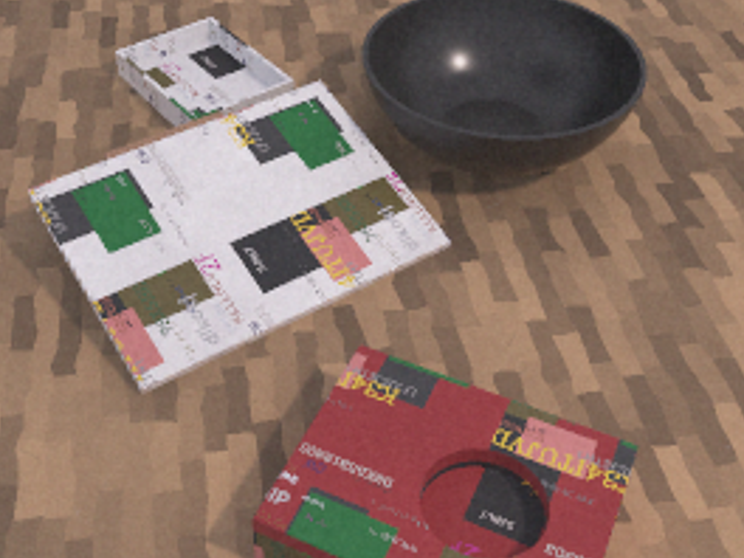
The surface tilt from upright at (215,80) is 90°.
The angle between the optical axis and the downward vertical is 46°.
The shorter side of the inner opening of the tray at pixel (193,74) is 6 centimetres.
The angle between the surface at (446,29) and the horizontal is 63°.
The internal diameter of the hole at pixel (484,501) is 4 centimetres.
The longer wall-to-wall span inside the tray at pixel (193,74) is 8 centimetres.
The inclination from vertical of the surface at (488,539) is 90°.
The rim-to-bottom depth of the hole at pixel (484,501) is 1 centimetre.
